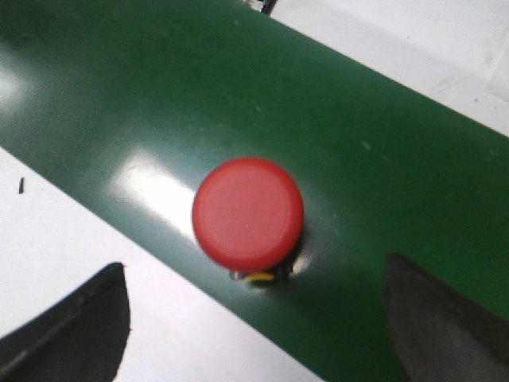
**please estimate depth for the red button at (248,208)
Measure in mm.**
136 millimetres

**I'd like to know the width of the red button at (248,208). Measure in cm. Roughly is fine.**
4 centimetres

